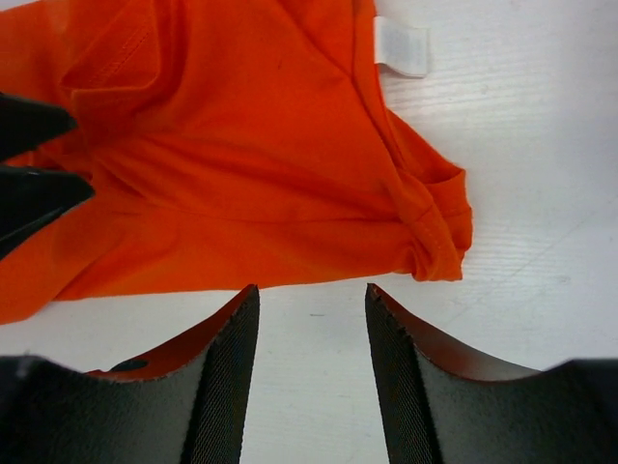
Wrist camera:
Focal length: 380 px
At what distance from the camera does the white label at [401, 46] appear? Around 20.8 centimetres.
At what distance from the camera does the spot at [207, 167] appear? Around 23.6 centimetres.
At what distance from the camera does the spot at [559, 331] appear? Around 23.1 centimetres.
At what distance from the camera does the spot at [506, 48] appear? Around 20.0 centimetres.
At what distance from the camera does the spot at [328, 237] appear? Around 23.0 centimetres.
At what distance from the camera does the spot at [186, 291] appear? Around 26.7 centimetres.
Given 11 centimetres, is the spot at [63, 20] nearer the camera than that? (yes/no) no
